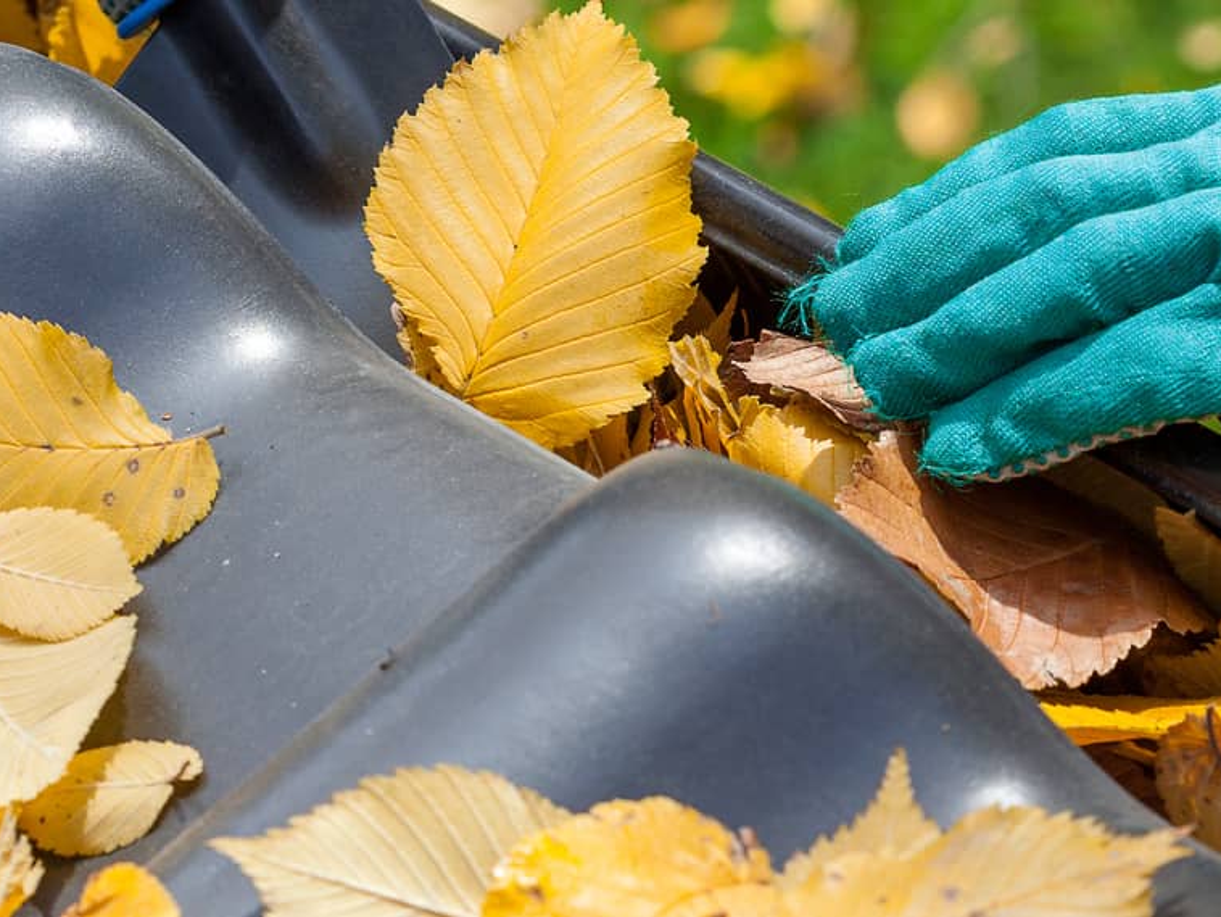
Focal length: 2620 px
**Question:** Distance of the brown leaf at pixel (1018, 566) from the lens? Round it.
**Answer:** It's 59 centimeters away.

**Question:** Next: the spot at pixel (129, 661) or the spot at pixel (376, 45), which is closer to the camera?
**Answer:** The spot at pixel (129, 661) is the nearer one.

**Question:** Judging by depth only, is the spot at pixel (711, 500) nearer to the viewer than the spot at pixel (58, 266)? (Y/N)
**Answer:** Y

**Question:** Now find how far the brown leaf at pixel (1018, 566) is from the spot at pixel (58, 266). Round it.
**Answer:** Estimated: 22 centimeters.

